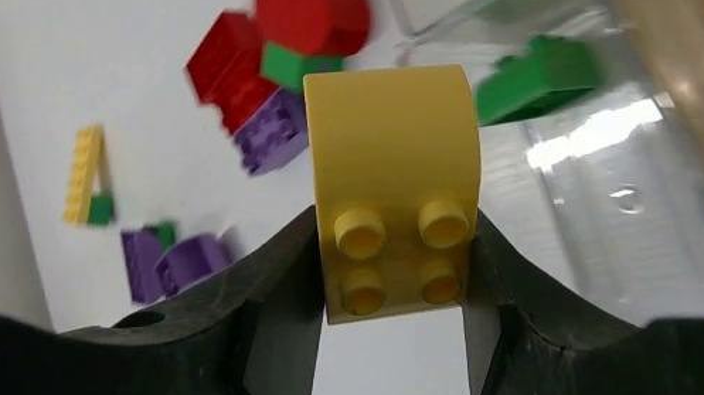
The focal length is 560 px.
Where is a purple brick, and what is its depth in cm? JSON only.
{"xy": [140, 244], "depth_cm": 44.5}
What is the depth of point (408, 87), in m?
0.10
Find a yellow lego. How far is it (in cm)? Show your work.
Pixel: (393, 132)
Edge pixels: (316, 199), (478, 183)
Apparent size = √((478 − 316)² + (199 − 183)²) = 163 px
Actual size ≈ 3.0 cm
Distance = focal length × actual size ÷ apparent size = 560 × 3.0 ÷ 163 = 10.3 cm
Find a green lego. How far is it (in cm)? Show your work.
Pixel: (285, 67)
Edge pixels: (296, 91), (303, 56)
Apparent size = √((303 − 296)² + (91 − 56)²) = 36 px
Actual size ≈ 1.9 cm
Distance = focal length × actual size ÷ apparent size = 560 × 1.9 ÷ 36 = 29.6 cm
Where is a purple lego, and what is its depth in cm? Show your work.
Pixel: (272, 138)
Edge pixels: (254, 113), (296, 155)
Apparent size = √((296 − 254)² + (155 − 113)²) = 59 px
Actual size ≈ 3.6 cm
Distance = focal length × actual size ÷ apparent size = 560 × 3.6 ÷ 59 = 34.2 cm
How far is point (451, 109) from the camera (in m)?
0.10
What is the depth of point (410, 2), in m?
0.21
